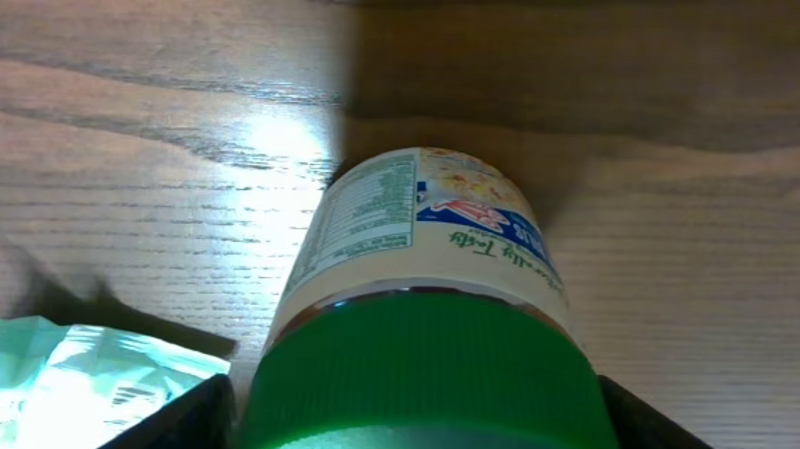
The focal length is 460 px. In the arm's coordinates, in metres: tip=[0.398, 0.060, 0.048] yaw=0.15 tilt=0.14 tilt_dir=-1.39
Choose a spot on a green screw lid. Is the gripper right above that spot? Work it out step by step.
Green screw lid: at (425, 390)
Where the gripper would land: (404, 258)
Offset right in the image: about 0.003 m
Offset up in the image: about 0.034 m, after correcting for the viewing angle (in raw pixels, the point is below the landing spot)
Image right, in the arm's axes = (cos(yaw), sin(yaw)) = (cos(0.15), sin(0.15)) = (0.989, 0.149)
Image up, in the arm's axes = (-sin(yaw), cos(yaw)) = (-0.149, 0.989)
Move = offset right * image right + offset up * image up = 0.003 * (0.989, 0.149) + 0.034 * (-0.149, 0.989) = (-0.002, 0.034) m
Target = tip + move = (0.398, 0.060) + (-0.002, 0.034) = (0.396, 0.094) m
Distance to move = sqrt((-0.002)^2 + 0.034^2) = 0.034 m
Lined up (within 0.02 m)? 0.034 >= 0.02, so no
